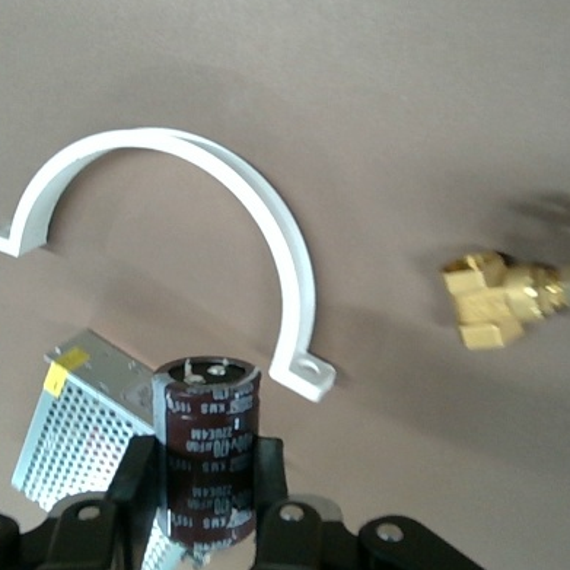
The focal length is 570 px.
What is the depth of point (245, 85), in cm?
25.3
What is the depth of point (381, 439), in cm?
28.4
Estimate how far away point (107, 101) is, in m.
0.279
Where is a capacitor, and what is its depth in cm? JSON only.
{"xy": [210, 445], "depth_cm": 14.4}
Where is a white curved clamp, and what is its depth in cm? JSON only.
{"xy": [258, 198], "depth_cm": 24.2}
